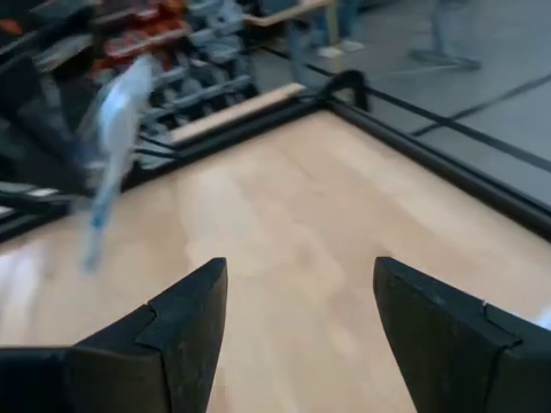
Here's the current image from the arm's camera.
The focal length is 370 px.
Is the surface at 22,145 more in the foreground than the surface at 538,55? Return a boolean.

true

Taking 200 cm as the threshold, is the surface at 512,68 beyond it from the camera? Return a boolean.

true

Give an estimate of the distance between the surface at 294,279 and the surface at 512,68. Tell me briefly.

Straight line: 277.7 cm.

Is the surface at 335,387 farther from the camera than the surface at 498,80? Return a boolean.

false

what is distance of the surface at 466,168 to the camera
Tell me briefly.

Close to 40.2 cm.

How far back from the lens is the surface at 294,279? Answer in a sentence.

The surface at 294,279 sits about 36.2 cm away.

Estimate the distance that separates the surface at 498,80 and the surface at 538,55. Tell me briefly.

Looks like 42.7 cm.

